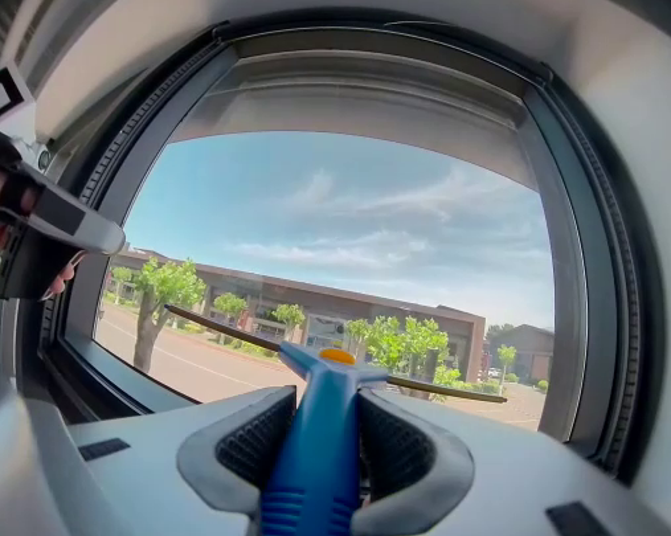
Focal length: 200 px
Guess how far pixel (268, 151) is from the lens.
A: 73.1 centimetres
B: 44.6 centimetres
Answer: B
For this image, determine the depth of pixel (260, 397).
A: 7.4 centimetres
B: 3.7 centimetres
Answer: A
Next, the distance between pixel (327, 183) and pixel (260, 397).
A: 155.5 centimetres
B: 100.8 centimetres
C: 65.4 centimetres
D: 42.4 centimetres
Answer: D
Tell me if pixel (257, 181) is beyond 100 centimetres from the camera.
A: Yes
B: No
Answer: B
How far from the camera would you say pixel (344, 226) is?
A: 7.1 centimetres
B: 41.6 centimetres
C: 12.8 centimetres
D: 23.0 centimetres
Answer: B
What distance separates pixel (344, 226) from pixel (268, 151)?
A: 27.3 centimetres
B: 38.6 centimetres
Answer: A
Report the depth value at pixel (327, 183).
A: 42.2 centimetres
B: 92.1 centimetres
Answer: A
